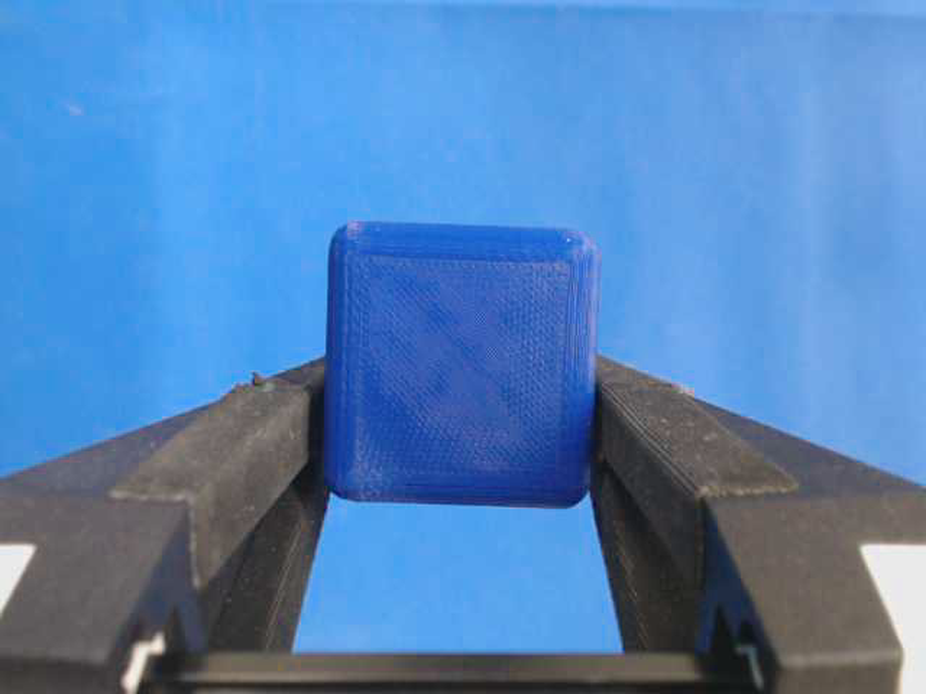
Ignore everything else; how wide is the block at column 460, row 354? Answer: 3.8 cm.
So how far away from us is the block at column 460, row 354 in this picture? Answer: 12.9 cm.
